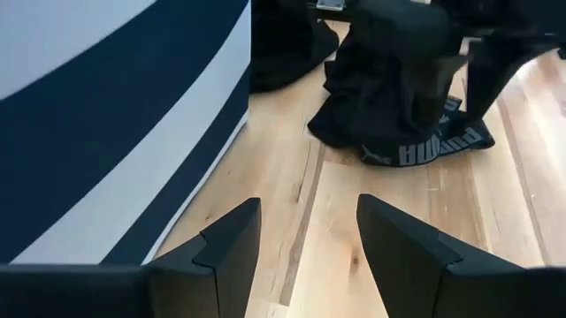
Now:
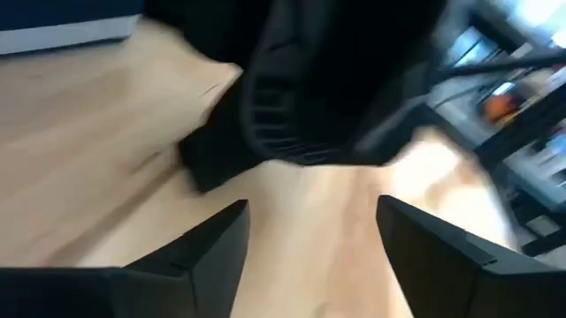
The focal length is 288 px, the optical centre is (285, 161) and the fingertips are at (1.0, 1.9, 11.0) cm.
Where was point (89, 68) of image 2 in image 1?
[243, 152]
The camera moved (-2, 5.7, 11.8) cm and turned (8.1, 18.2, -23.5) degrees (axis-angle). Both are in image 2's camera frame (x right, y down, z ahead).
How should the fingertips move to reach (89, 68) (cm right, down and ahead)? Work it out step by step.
In image 1: (243, 152)
Lens distortion: small
Corrected for the turn = (243, 152) rotated by (-8.1, -18.2, 23.5) degrees = (143, 155)
Shift in y = 155 - 68 = 87 px
Pixels from centre = 155 - 161 = -6 px
Depth = (focal length * move down - pixels from centre * move ahead) / shift = (288 * 5.7 - (-6) * 11.8) / 87 = (1641.6 - (-70.8)) / 87 = 1712.4 / 87 = 19.7 cm
Right of the camera ~ -13.6 cm
Down from the camera ~ -6.5 cm
Offset = (right, down, depth) - fingertips = (-13.6, -6.5, 19.7) - (1.0, 1.9, 11.0) = (-14.6, -8.4, 8.7) cm
Would the fingertips close on that exact spot? no
